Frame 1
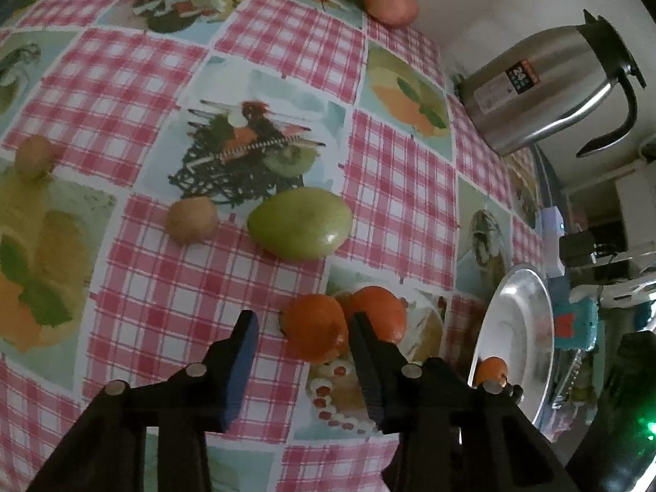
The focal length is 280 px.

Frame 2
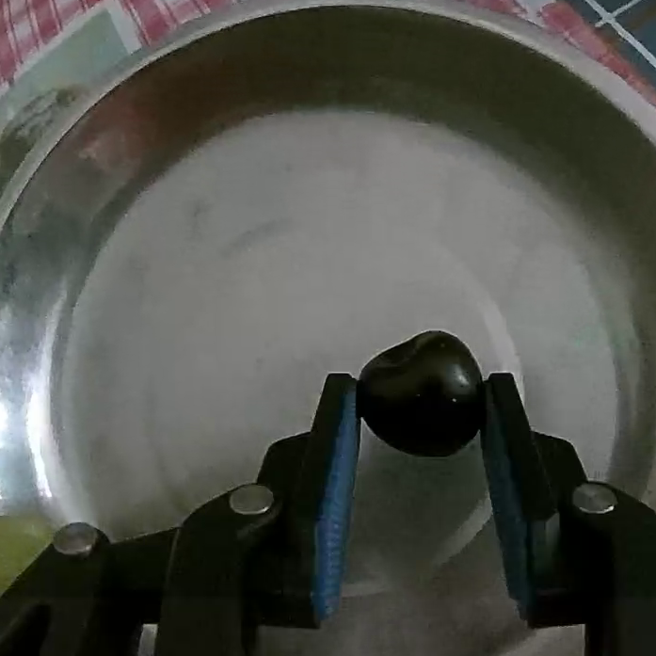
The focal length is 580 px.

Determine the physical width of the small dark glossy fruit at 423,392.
about 2.5 cm

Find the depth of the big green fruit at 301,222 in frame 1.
about 13.0 cm

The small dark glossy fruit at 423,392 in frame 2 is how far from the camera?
about 10.8 cm

